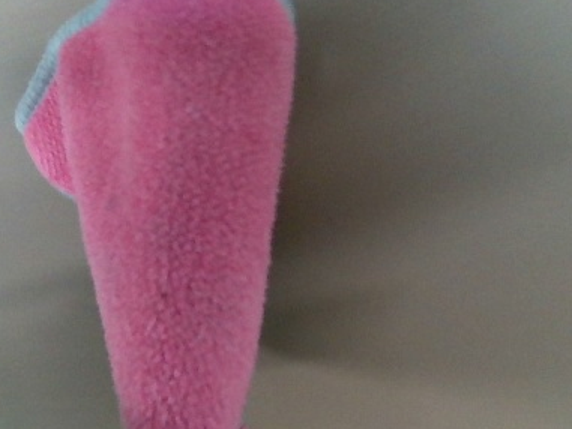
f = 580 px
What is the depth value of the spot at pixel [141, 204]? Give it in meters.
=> Roughly 0.116 meters.
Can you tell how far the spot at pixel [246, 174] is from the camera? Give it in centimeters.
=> Roughly 12.1 centimeters.
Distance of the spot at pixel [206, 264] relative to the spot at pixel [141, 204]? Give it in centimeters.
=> Roughly 1.8 centimeters.
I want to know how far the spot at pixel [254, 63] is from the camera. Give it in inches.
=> Roughly 5.0 inches.
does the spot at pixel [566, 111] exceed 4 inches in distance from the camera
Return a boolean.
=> True
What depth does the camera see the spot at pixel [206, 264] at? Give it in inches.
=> Roughly 4.5 inches.
